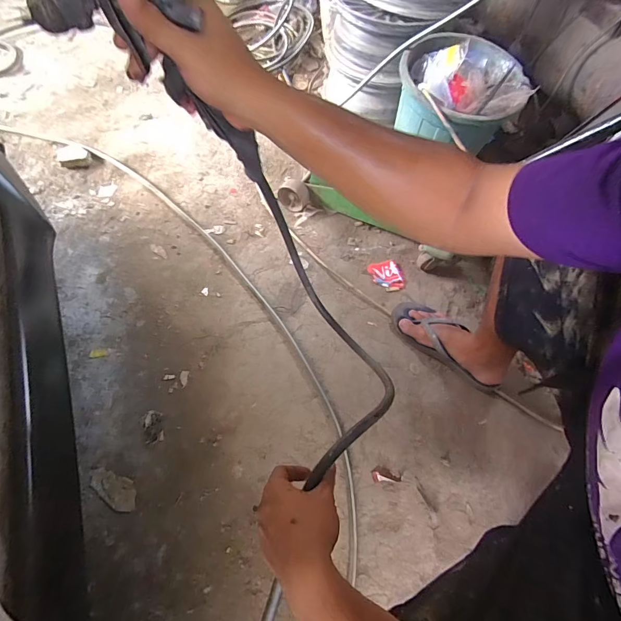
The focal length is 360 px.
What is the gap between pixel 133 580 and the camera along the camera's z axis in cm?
63.8

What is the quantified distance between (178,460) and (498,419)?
683 millimetres

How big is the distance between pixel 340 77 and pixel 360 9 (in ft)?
0.610

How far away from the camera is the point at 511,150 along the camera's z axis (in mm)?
1285

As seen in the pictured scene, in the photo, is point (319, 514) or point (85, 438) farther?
point (85, 438)

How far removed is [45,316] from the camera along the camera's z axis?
2.299 feet

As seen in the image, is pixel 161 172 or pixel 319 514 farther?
pixel 161 172

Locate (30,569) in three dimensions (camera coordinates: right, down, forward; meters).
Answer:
(-0.462, 0.428, 0.601)

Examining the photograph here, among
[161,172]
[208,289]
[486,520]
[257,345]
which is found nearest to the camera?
[486,520]

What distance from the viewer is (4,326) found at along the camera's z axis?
520mm

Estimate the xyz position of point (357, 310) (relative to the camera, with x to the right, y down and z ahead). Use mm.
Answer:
(122, 1, 940)

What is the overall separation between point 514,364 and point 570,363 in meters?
0.473

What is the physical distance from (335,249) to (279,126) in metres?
0.695

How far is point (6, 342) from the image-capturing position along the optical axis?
510mm

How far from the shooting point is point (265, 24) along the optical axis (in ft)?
5.345

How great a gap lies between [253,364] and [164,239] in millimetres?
472

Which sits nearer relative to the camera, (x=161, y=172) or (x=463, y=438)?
(x=463, y=438)

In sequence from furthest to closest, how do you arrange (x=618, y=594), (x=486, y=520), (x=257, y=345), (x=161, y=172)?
1. (x=161, y=172)
2. (x=257, y=345)
3. (x=486, y=520)
4. (x=618, y=594)

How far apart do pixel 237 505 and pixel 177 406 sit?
241mm

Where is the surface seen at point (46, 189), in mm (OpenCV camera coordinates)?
(-821, -377, 1131)

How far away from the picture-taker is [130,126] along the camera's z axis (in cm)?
129.4

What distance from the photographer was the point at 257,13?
167.2cm

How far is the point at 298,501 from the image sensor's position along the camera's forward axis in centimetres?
38.0
